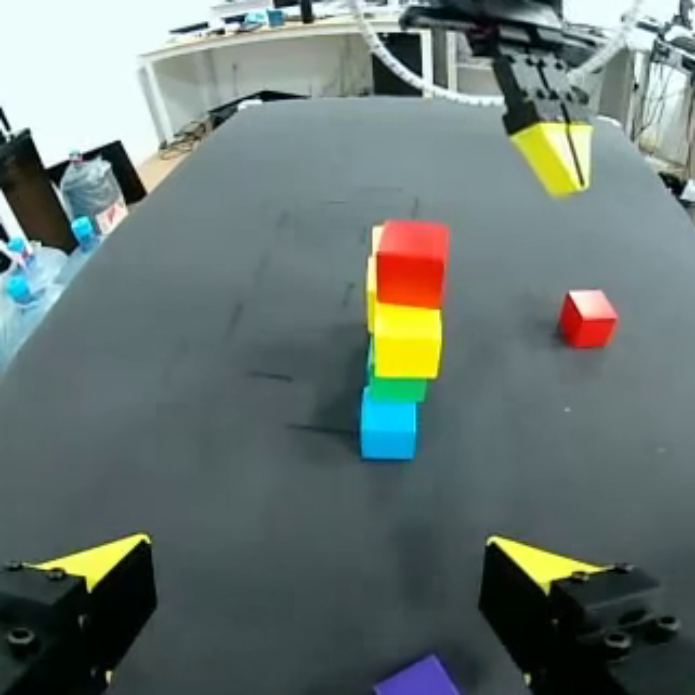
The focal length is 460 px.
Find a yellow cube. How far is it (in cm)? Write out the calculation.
Pixel: (408, 334)
Endpoints: (407, 308), (407, 377)
Apparent size = 377 - 308 = 69 px
Actual size ≈ 3.3 cm
Distance from the camera = focal length × actual size / apparent size = 460 × 3.3 / 69 = 22.0 cm
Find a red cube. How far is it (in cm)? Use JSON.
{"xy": [585, 319], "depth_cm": 27.2}
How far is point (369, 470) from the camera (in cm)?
25.8
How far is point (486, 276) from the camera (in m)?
0.35
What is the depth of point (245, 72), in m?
2.73
